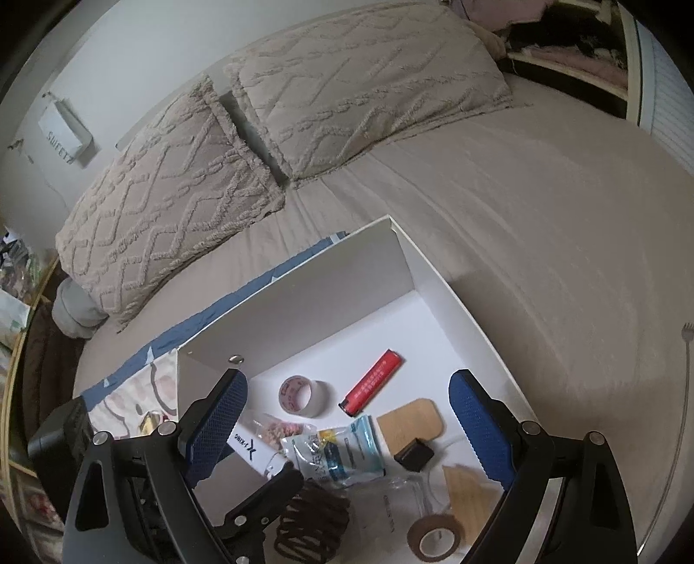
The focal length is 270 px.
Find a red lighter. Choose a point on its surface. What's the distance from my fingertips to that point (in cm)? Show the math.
Where the fingertips would meet: at (351, 372), depth ≈ 12.9 cm
Red lighter: at (373, 382), depth ≈ 25.3 cm
Forward = object depth − fingertip depth = 25.3 − 12.9 = 12.4 cm
Right of the fingertips ≈ 2.3 cm
Down from the fingertips ≈ 4.5 cm
Distance = √(forward² + right² + down²) = √(12.4² + 2.3² + 4.5²) = 13.4 cm
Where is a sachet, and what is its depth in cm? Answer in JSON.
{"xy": [343, 451], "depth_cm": 22.4}
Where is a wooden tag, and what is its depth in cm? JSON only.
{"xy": [410, 423], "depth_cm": 22.0}
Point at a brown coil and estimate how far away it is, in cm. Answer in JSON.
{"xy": [312, 521], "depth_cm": 16.7}
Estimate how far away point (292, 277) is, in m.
0.230
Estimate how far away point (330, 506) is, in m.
0.169
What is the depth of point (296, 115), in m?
0.449
